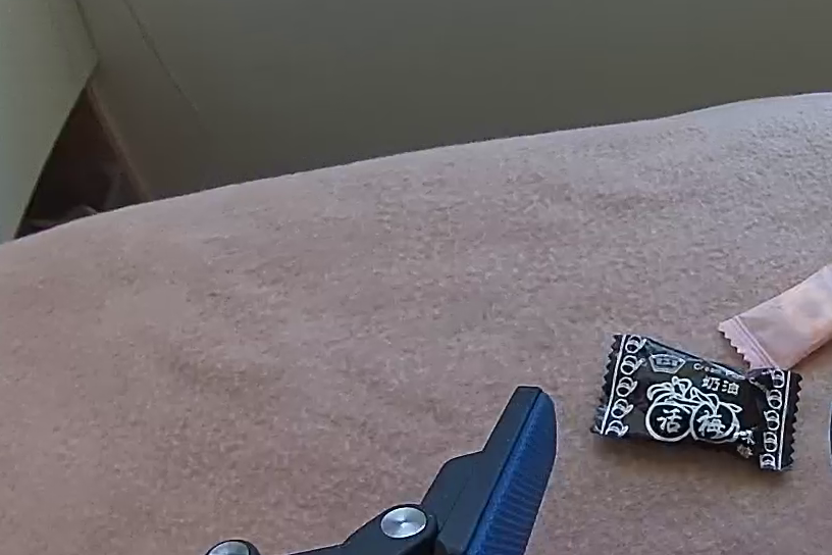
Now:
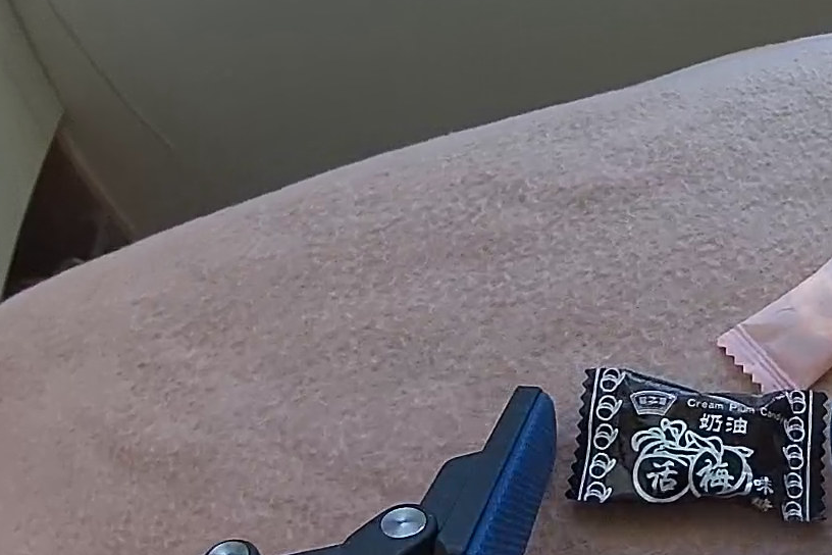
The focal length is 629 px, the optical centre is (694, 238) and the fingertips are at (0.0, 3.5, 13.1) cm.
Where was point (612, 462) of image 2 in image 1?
[630, 406]
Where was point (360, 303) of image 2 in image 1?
[425, 264]
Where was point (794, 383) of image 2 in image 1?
[776, 364]
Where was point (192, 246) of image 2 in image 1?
[264, 200]
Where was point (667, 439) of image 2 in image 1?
[675, 392]
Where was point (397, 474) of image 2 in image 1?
[449, 403]
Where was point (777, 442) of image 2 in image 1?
[760, 406]
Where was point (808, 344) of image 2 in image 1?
[790, 336]
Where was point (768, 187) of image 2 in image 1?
[768, 213]
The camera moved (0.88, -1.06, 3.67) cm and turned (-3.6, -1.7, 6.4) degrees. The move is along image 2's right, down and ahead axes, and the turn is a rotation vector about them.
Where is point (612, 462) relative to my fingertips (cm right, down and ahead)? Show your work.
In image 1: (630, 406)
Lens distortion: small
With the camera's turn undone = (630, 406) rotated by (3.6, 1.7, -6.4) degrees = (666, 369)
Parallax in y = 369 - 462 = -93 px
Pixels from centre = 369 - 238 = 131 px
Depth = (focal length * move down - pixels from centre * move ahead) / parallax = (629 * (-1.06) - 131 * 3.67) / (-93) = (-666.74 - 480.77) / (-93) = -1147.51 / (-93) = 12.3 cm
Right of the camera ~ -1.7 cm
Down from the camera ~ 4.7 cm
Offset = (right, down, depth) - fingertips = (-1.7, 4.7, 12.3) - (0.0, 3.5, 13.1) = (-1.7, 1.2, -0.8) cm
Between the fingers? yes
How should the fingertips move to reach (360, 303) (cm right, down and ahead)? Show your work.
In image 1: (425, 264)
Lens distortion: too large to triangulate
Estimated depth ~ 13.7 cm
Right of the camera ~ -8.1 cm
Down from the camera ~ 1.6 cm
Offset = (right, down, depth) - fingertips = (-8.1, 1.6, 13.7) - (0.0, 3.5, 13.1) = (-8.1, -1.9, 0.6) cm
Between the fingers? no
